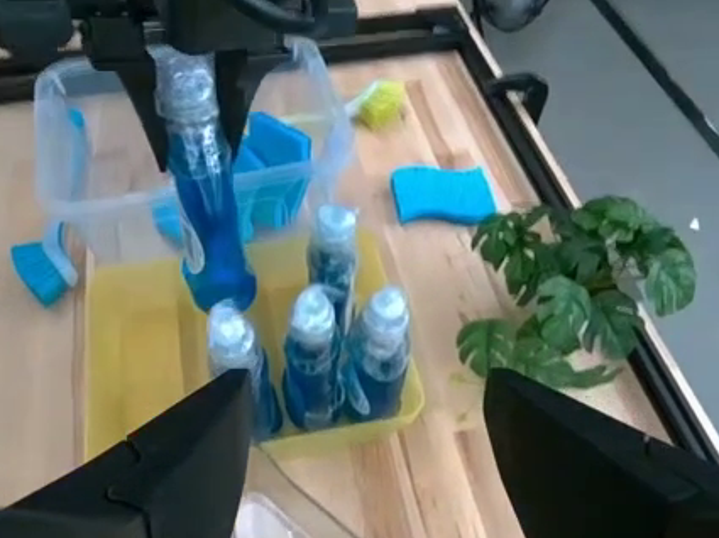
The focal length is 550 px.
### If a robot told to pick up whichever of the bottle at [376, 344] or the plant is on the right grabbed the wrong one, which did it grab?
The bottle

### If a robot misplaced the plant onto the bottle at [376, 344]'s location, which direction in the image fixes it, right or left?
Right

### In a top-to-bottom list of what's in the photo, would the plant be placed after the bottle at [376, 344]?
No

